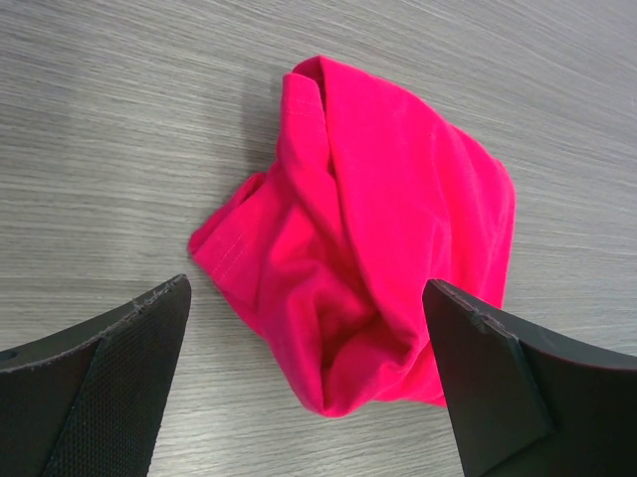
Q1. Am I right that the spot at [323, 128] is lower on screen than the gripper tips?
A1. No.

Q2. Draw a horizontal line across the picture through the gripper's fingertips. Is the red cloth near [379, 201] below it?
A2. No.

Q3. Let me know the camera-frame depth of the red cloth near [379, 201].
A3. Around 21.9 cm.

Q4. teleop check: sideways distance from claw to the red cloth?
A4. Around 3.8 cm to the right.

